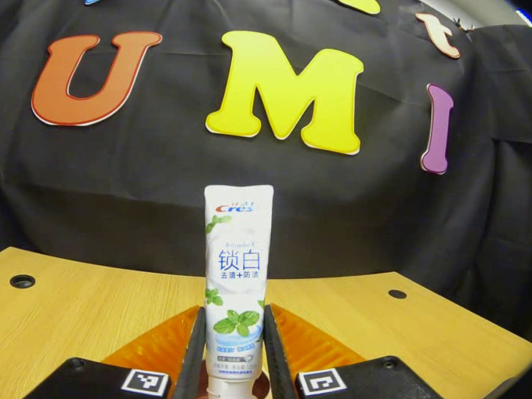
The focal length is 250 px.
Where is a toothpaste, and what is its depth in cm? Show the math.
Location: (236, 288)
Edges: (205, 296), (265, 296)
Size in pixels = 265 - 205 = 60 px
Real size ≈ 2.9 cm
Distance = focal length · real size / size in pixels = 250 · 2.9 / 60 = 12.1 cm
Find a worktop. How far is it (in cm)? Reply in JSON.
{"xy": [69, 311], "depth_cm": 28.7}
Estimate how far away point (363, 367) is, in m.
0.06
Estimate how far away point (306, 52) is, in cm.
46.8
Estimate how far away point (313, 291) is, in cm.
50.7
